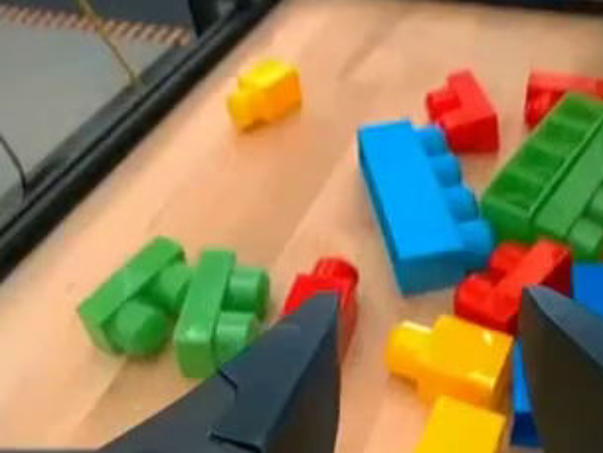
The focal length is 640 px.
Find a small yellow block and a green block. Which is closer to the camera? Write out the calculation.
Small yellow block: pixel (265, 99), depth ≈ 49.5 cm
Green block: pixel (554, 190), depth ≈ 37.7 cm
Compare the depths: 37.7 < 49.5
Closer to the camera: green block
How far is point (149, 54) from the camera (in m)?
2.433
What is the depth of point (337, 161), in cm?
46.6
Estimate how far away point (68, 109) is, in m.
2.189
